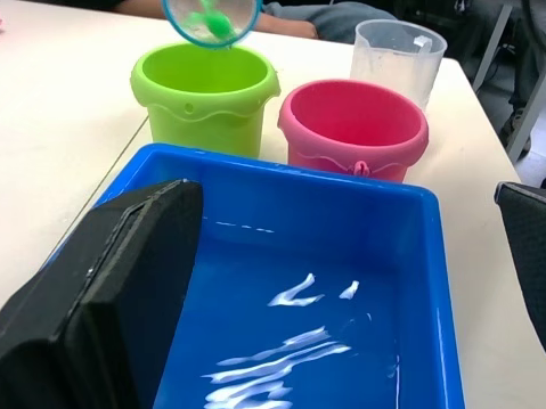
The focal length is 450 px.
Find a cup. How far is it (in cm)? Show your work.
Location: (203, 96)
Endpoints: (131, 84), (264, 105)
Size in the image = √((264 - 131)² + (105 - 84)²) = 135 px
Real size ≈ 9.5 cm
Depth = focal length · real size / size in the image = 450 · 9.5 / 135 = 31.7 cm
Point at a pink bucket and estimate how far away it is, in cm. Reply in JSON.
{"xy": [355, 128], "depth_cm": 37.7}
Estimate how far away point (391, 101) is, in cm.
36.1
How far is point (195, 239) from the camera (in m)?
0.097
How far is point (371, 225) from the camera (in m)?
0.280
